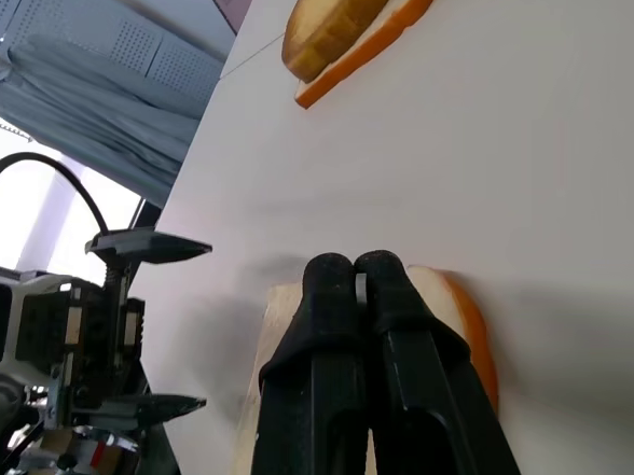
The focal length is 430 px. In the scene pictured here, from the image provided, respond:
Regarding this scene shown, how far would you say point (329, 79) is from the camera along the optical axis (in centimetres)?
30.0

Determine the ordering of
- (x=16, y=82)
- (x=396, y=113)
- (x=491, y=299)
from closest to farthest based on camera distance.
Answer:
(x=491, y=299), (x=396, y=113), (x=16, y=82)

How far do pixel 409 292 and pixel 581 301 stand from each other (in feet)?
0.243

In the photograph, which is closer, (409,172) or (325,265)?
(325,265)

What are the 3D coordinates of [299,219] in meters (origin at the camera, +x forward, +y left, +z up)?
(0.272, 0.011, 0.011)

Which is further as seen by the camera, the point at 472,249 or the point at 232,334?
the point at 232,334

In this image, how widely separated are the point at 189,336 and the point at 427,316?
0.310 m

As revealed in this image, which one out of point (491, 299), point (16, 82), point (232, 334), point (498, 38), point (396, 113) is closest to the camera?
point (491, 299)

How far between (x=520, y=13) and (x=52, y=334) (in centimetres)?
27.4

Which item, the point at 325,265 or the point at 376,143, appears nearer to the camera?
the point at 325,265

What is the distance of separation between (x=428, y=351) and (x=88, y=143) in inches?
62.44

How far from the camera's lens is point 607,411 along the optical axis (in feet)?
0.348

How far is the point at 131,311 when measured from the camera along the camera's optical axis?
0.817 feet

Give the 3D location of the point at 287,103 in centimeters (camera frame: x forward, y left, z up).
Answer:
(36.6, 2.6, 11.5)

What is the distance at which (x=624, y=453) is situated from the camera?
101 millimetres

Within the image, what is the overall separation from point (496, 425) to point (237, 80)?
562 millimetres

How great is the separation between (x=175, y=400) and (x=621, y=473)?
0.183 meters

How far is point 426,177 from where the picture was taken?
0.192 meters

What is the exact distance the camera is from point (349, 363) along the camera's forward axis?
6.2 centimetres

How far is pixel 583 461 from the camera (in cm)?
10.6

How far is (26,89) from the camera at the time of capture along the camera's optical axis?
4.230 feet

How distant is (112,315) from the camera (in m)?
0.241

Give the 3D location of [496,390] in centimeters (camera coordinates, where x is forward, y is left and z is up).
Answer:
(12.9, -5.5, -4.7)
